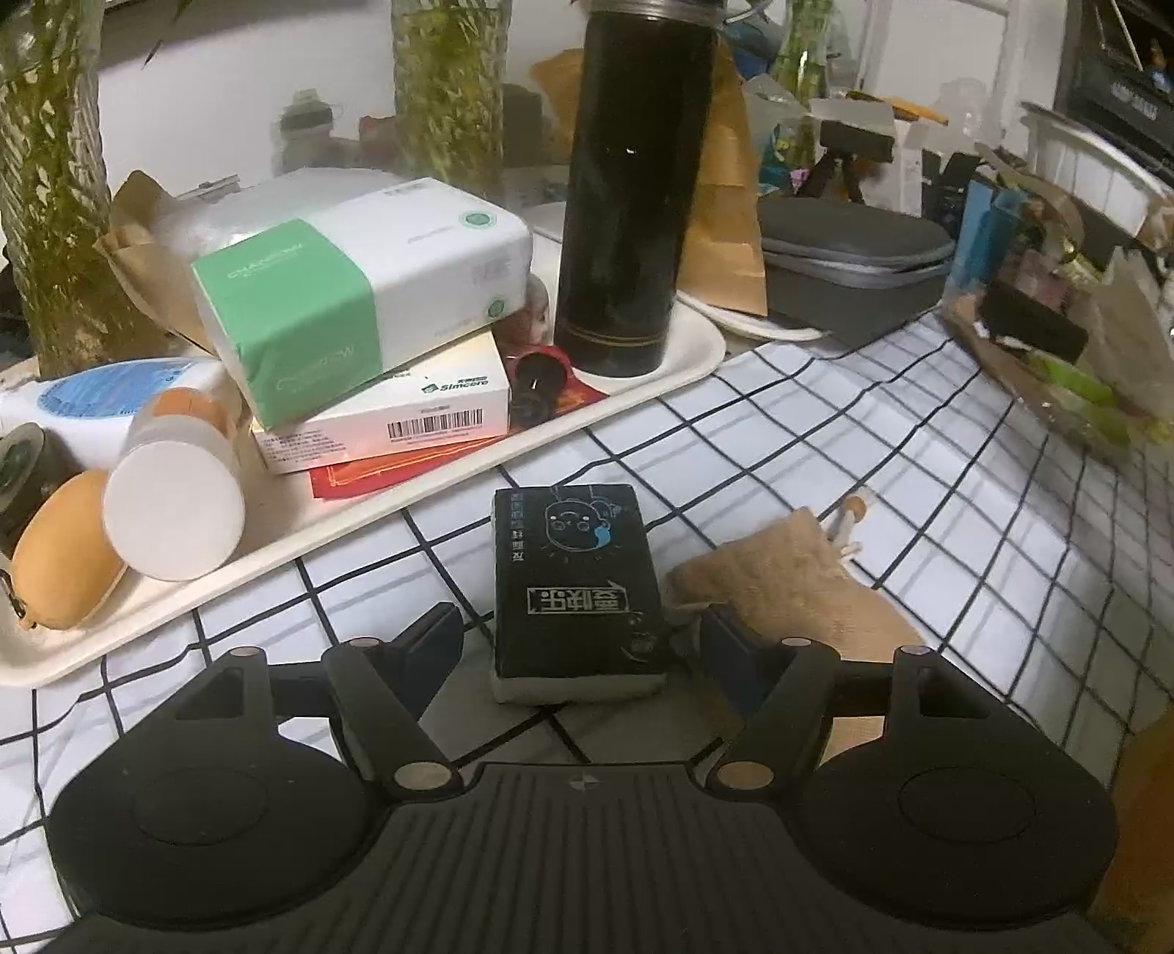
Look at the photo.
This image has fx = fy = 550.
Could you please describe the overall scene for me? A black two-fingered gripper reaches over a cluttered table covered with a checked cloth, with a small dark packet in front of it. A long pale tray on the left holds various boxes and containers. Glass vases, a paper bag and other household items fill the background.
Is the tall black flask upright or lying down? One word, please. Upright
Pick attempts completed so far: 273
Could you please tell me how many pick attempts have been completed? 273 pick attempts
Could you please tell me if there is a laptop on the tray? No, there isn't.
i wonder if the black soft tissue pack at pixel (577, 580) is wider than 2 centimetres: yes
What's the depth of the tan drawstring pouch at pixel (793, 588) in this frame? roughly 17.7 centimetres
